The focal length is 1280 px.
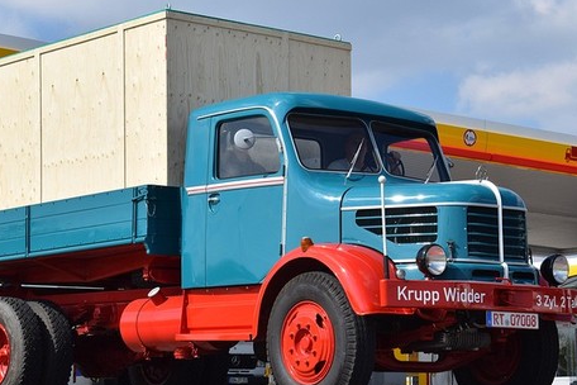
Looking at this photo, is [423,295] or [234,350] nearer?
[423,295]

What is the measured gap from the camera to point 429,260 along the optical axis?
391 inches

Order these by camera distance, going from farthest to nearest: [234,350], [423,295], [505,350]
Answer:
[234,350] → [505,350] → [423,295]

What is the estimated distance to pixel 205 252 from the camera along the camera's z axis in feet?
37.7

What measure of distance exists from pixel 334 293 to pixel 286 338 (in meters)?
0.69

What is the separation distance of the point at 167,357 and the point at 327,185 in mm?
3945

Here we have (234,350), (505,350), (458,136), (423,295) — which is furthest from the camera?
(458,136)

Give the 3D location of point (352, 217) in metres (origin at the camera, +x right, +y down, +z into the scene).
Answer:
(0.52, 0.20, 10.52)

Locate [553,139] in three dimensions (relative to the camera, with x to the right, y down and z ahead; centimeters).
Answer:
(550, -109, 2676)

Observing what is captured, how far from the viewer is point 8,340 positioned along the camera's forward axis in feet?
41.3

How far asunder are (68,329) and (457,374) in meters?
3.78

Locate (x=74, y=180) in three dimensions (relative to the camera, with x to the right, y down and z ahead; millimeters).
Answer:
(-2168, -122, 12954)

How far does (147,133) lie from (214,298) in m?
1.77

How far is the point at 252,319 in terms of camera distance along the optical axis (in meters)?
11.0

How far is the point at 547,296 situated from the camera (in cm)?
1042

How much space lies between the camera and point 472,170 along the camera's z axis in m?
26.6

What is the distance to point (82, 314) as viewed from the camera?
42.6 feet

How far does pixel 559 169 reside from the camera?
88.0ft

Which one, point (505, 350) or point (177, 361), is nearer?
point (505, 350)

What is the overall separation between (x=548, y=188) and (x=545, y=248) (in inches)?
512

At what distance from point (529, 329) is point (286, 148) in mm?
2565

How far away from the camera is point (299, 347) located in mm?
10249

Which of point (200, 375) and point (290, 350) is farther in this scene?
point (200, 375)
